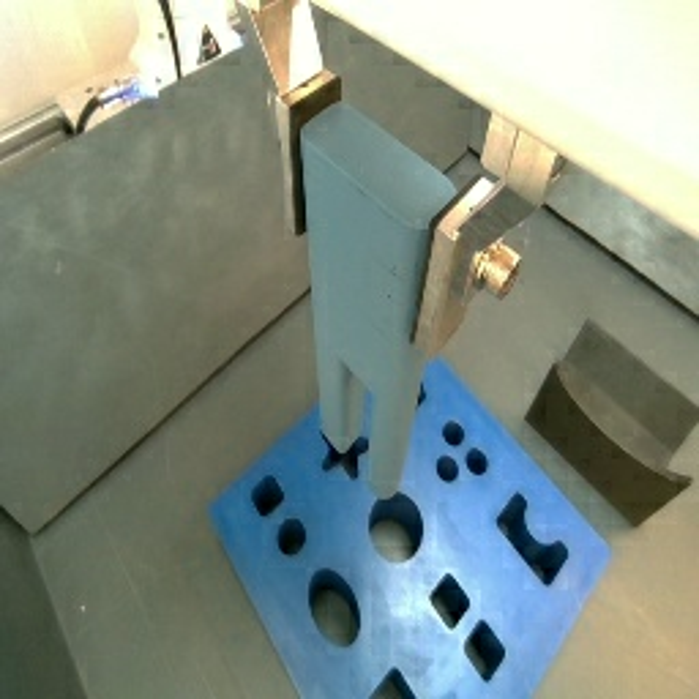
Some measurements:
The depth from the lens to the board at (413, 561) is 0.331 metres.
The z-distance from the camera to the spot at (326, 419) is 0.244 metres.
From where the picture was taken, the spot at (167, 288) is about 0.429 metres away.
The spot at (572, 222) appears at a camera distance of 0.577 metres.
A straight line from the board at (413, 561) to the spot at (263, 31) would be 0.292 metres long.
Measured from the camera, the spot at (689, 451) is 0.416 metres away.
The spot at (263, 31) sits 0.127 metres from the camera.
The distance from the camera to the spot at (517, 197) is 0.101 metres.
